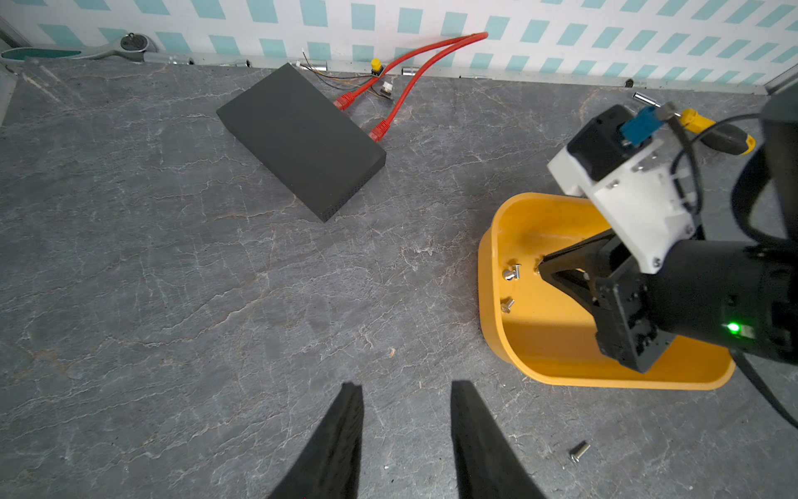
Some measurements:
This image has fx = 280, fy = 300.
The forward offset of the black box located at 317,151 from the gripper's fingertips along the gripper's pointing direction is 0.25 meters.
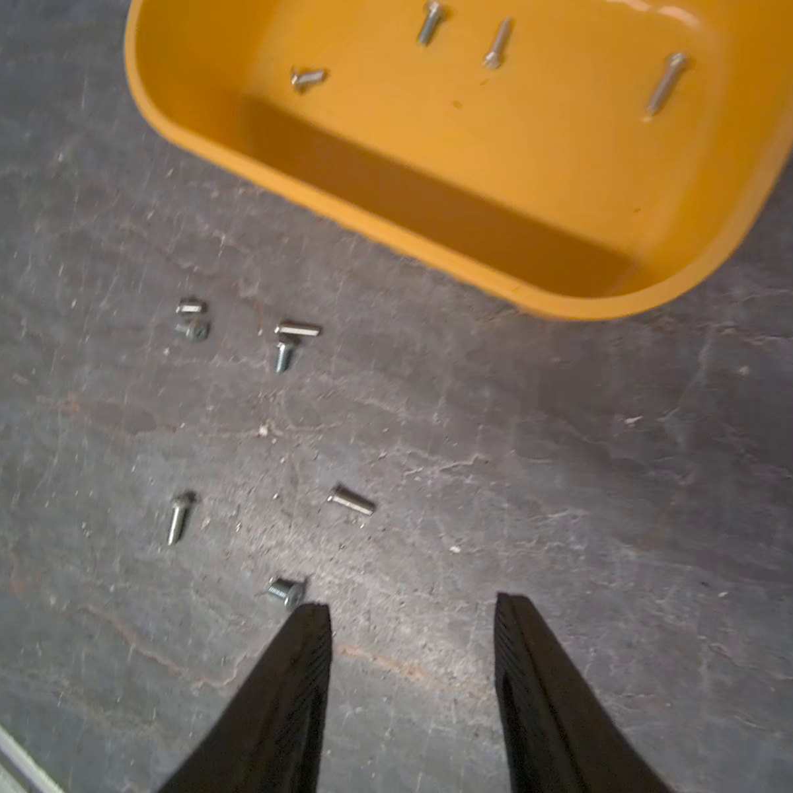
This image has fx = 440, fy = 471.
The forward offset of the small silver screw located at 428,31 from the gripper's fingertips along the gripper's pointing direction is 0.21 meters.
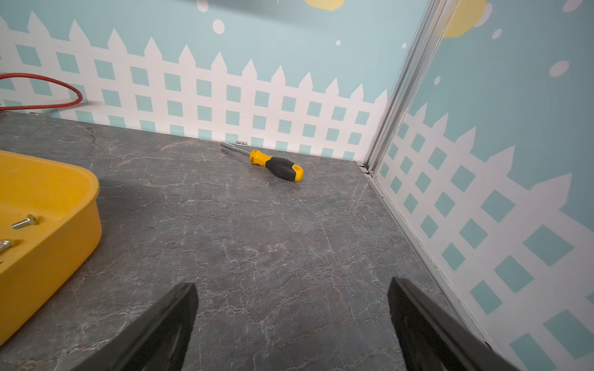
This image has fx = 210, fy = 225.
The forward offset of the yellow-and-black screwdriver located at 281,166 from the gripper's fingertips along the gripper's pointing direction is 0.29 meters.
